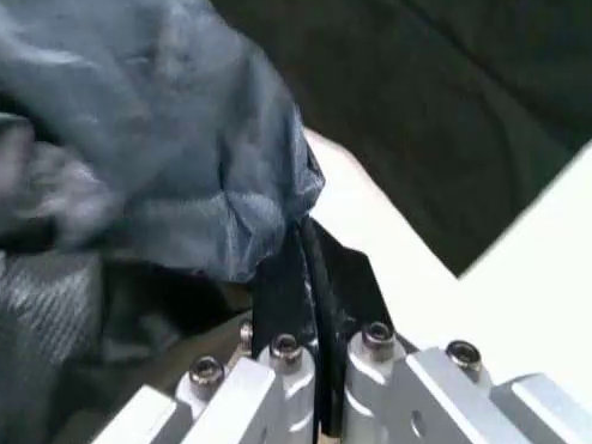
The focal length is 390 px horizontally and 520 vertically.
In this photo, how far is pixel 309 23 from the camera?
297 millimetres

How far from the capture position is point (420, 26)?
0.266 m

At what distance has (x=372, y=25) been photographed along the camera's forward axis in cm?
27.9

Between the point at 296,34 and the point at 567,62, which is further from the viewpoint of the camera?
the point at 296,34

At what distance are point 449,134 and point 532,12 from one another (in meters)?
0.074

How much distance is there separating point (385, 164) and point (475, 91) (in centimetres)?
8.1

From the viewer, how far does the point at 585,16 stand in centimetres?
22.2

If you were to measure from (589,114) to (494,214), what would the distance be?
0.077m

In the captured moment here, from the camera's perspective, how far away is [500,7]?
0.240m

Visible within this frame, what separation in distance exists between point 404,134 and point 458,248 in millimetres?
86

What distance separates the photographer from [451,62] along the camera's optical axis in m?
0.267

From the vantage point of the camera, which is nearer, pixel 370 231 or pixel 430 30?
pixel 430 30

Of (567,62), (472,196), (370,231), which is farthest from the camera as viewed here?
(370,231)

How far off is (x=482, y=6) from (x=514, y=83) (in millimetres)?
41

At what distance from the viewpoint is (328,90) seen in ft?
1.050

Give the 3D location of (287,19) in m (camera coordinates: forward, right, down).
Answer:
(0.302, -0.007, -0.116)

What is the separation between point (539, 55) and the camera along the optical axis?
24.1cm

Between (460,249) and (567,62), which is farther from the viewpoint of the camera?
(460,249)

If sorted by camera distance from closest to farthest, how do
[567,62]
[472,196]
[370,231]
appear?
[567,62] < [472,196] < [370,231]

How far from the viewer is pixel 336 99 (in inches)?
12.69

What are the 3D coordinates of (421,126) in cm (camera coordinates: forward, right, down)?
(29.7, 9.2, -5.3)

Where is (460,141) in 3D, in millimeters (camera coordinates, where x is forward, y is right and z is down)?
(288, 116, -42)

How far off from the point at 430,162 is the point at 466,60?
0.207ft
